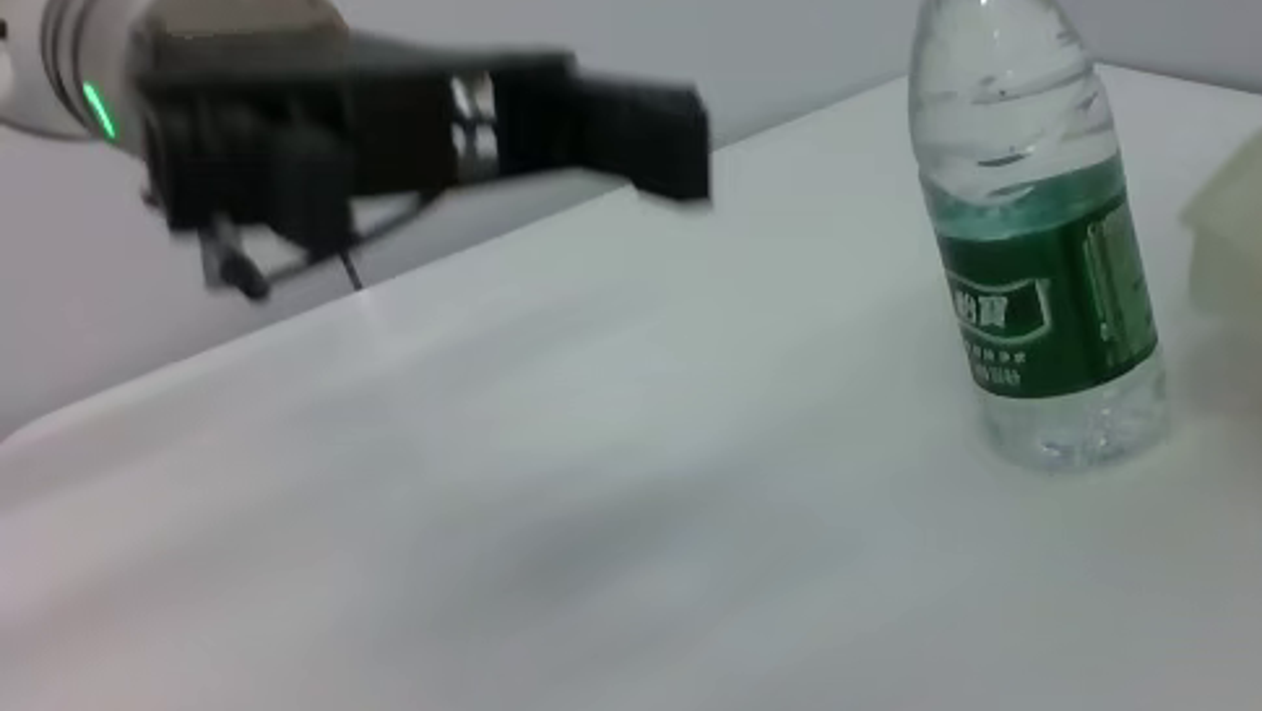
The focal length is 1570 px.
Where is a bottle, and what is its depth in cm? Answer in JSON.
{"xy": [1008, 105], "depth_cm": 44.1}
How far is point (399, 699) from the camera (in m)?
0.471
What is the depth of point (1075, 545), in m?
0.450
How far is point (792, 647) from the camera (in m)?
0.441
